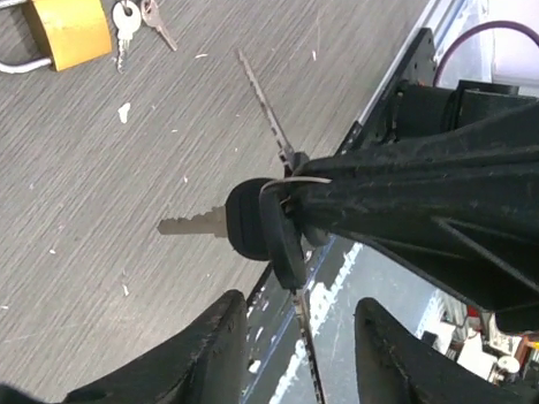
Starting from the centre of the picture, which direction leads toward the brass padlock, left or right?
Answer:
left
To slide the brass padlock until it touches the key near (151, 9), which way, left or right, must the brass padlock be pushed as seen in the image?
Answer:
right
